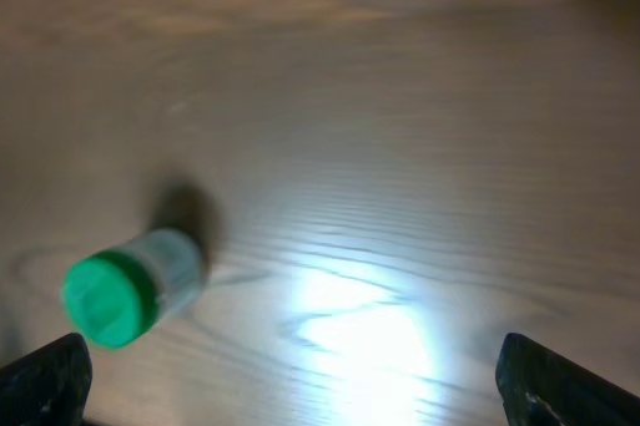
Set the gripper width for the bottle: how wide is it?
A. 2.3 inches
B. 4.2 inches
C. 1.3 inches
A
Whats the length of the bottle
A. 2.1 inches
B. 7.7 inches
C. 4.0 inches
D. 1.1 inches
C
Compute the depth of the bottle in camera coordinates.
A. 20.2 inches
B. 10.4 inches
B
